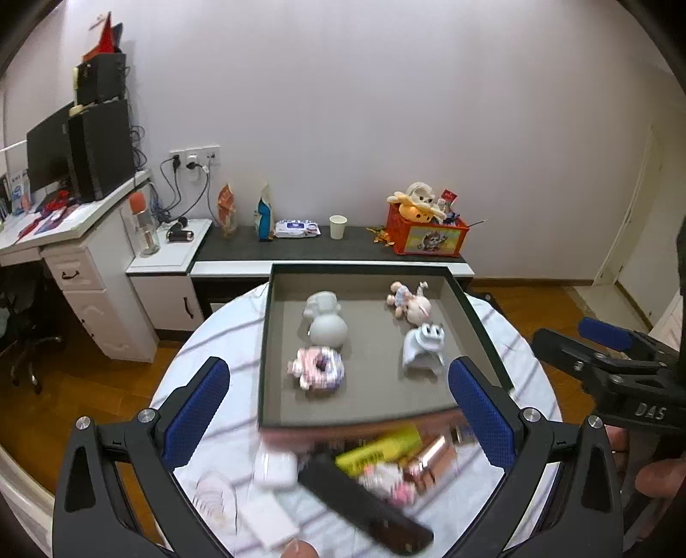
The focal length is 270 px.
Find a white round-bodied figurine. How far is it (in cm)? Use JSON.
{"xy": [327, 330], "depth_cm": 31.7}
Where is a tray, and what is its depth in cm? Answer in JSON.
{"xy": [375, 398], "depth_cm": 28.8}
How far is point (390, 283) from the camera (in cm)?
41.5
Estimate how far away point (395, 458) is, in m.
0.22
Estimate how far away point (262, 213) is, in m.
1.00
